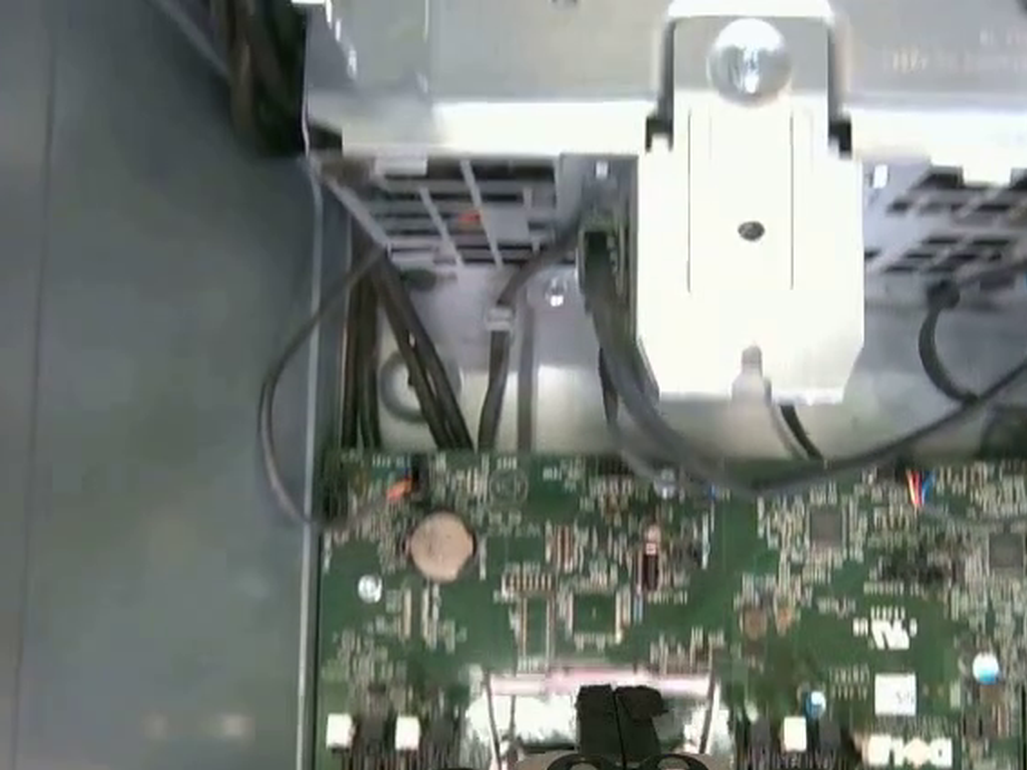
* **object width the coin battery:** 2cm.
